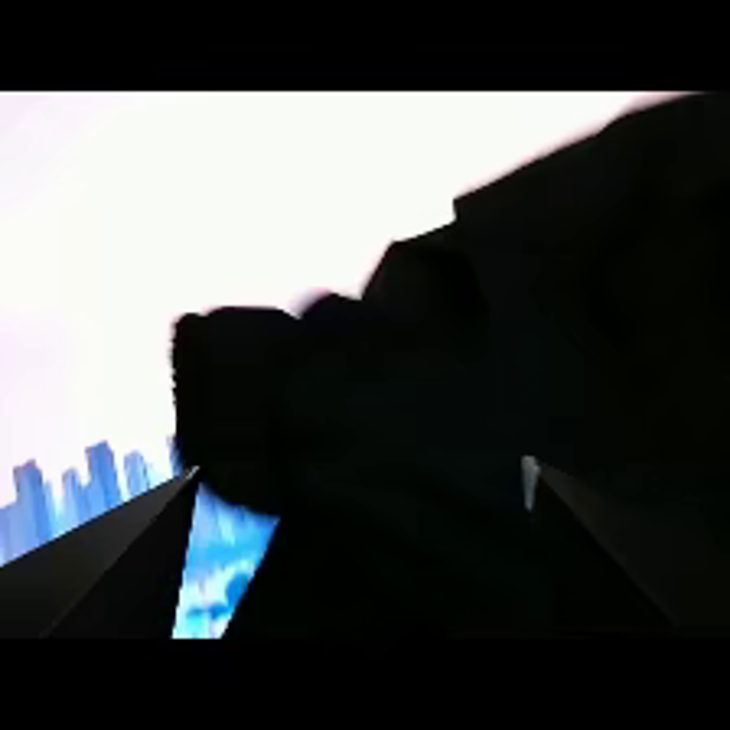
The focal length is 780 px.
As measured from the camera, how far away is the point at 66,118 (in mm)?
486

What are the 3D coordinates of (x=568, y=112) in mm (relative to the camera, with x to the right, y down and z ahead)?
(139, -161, 476)

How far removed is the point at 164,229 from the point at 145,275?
3.0 centimetres

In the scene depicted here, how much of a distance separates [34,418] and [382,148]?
0.258 meters

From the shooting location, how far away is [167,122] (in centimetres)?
48.3

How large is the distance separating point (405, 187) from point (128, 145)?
0.564 ft

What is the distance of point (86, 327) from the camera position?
1.479 feet

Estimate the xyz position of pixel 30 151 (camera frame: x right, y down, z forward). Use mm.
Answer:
(-190, -139, 481)

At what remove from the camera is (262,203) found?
0.466 m

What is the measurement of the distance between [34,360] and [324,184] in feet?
0.647

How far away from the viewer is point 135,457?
432 millimetres

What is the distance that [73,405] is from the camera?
440 millimetres

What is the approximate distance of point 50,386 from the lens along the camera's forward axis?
0.443 metres

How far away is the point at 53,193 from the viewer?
47.3 centimetres

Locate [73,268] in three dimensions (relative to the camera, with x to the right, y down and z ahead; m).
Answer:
(-0.157, -0.064, 0.460)

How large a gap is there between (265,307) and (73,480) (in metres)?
0.142

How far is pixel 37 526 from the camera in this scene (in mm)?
426

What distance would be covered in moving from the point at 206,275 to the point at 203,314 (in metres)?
0.027
